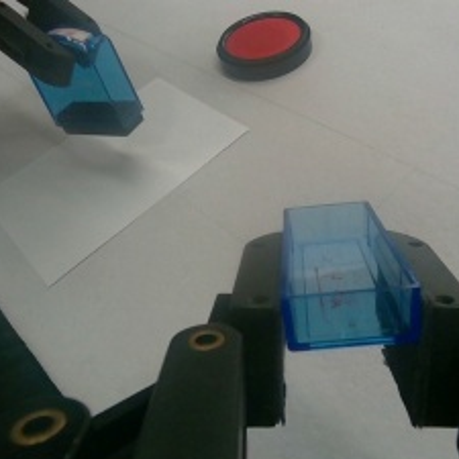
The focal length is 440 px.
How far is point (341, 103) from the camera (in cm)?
28.0
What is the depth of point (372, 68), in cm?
29.6
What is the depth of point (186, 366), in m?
0.065
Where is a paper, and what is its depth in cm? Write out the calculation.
Location: (70, 200)
Edges: (16, 241), (198, 100)
Apparent span = sqrt((198 - 16)^2 + (241 - 100)^2) = 230 px
Physical span: about 14.6 cm
Depth = focal length * physical span / apparent span = 440 * 14.6 / 230 = 27.9 cm
